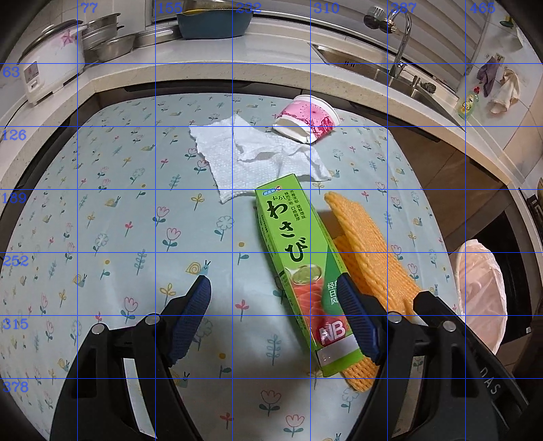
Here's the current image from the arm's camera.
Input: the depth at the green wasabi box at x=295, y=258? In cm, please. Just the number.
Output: 15.2
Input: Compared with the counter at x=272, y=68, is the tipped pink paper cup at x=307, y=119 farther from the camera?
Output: no
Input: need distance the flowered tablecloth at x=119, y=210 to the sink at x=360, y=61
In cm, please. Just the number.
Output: 96.2
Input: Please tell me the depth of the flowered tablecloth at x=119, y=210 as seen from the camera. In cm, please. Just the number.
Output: 18.4
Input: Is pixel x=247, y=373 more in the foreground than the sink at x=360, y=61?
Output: yes
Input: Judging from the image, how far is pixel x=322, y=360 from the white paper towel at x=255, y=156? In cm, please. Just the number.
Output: 21.6
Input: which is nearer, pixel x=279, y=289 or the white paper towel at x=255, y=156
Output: pixel x=279, y=289
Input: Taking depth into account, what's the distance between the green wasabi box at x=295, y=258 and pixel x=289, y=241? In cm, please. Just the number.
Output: 1.5
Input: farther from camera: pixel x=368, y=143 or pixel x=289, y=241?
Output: pixel x=368, y=143
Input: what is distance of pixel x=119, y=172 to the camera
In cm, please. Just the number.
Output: 21.3
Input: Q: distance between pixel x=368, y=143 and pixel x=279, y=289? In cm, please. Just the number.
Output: 29.0
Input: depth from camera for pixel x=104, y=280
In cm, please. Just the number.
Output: 14.2
